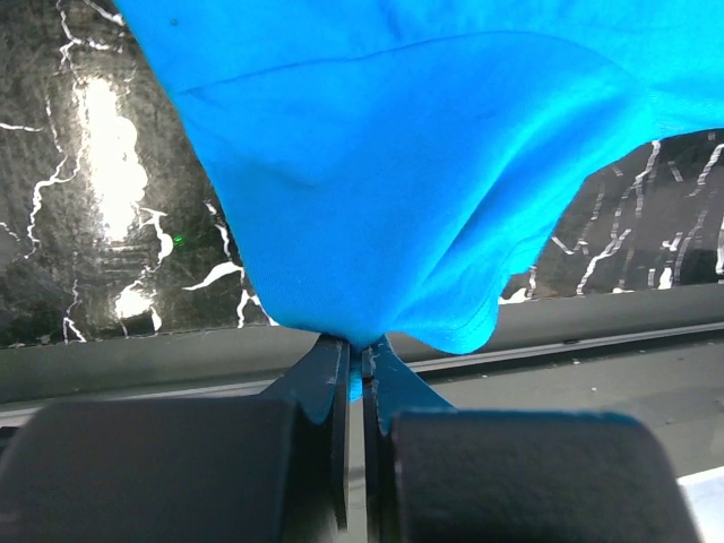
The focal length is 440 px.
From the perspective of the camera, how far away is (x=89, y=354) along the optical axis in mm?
174

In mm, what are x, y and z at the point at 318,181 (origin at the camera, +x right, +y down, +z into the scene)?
(-16, -33, 156)

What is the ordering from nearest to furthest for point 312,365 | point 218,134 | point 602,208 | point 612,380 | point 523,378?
point 312,365 < point 218,134 < point 602,208 < point 523,378 < point 612,380

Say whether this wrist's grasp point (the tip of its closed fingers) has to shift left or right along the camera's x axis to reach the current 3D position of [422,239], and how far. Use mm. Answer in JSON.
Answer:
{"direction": "right", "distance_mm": 22}

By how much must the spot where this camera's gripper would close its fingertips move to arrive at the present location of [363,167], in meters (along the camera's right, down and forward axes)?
(0.002, -0.058, 0.011)

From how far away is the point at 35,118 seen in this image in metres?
0.14

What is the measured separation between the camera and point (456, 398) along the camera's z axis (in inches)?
3.24

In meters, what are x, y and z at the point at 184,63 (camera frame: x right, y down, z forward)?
(-0.058, -0.069, 0.142)

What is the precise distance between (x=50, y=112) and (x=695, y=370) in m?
0.38

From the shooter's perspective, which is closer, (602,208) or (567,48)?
(567,48)

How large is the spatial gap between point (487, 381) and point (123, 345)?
0.590 ft

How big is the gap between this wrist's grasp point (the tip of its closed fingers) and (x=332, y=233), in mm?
35

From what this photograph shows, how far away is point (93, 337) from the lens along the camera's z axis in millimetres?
173

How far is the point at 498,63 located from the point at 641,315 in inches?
7.25

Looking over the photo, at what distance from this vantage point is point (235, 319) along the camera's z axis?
0.615ft

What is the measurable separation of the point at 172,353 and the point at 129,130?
88mm

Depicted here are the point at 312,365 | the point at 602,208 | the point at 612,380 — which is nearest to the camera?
the point at 312,365

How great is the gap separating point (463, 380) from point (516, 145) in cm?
12.6

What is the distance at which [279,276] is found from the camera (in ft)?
0.48

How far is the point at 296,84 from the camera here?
0.493 feet

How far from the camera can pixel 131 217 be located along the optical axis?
0.16 m

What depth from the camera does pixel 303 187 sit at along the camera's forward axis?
15.5 centimetres

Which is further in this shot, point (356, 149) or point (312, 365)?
point (356, 149)

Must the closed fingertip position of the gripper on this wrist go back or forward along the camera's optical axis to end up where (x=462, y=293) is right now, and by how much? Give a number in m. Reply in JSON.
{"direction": "forward", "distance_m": 0.019}

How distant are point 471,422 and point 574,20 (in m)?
0.17

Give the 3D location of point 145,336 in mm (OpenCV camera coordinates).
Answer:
(-89, 25, 179)

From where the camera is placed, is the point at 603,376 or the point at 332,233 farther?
the point at 603,376
